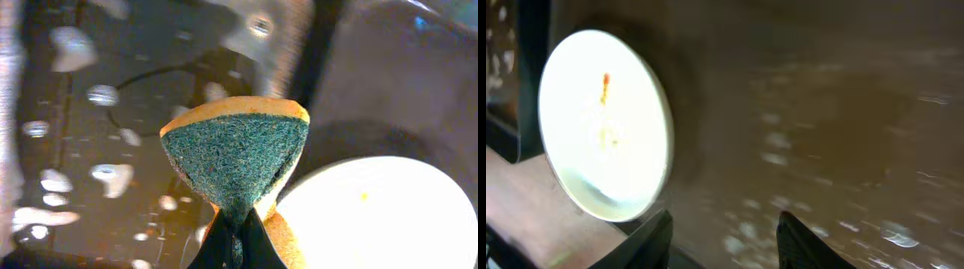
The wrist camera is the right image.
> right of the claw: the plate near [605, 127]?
No
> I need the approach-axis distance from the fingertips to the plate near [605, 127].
About 7 inches
